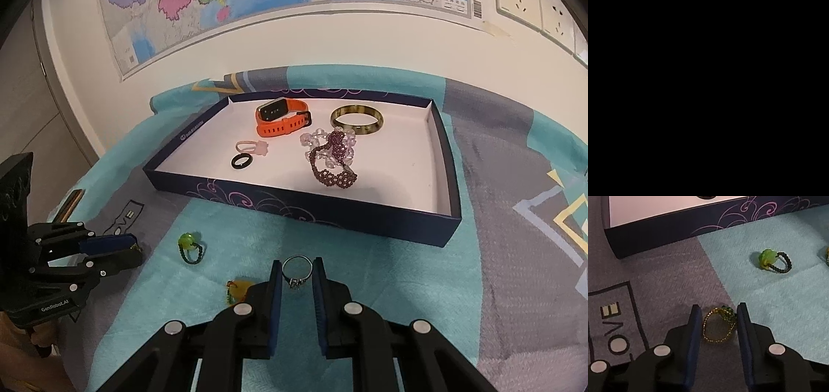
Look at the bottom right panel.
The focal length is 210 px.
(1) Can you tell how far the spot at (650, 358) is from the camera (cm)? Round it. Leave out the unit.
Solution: 8
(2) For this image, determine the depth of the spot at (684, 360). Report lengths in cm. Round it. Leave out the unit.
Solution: 8
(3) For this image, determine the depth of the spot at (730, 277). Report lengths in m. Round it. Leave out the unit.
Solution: 0.15
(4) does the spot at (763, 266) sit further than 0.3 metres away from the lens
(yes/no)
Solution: No.
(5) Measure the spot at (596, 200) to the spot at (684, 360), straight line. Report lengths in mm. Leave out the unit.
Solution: 209
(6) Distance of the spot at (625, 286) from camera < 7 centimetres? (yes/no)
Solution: No.
